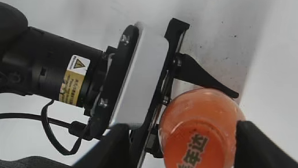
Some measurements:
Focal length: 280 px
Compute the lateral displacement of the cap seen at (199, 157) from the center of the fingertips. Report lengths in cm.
right 1 centimeter
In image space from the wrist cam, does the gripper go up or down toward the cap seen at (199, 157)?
down
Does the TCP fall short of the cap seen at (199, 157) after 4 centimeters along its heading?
no
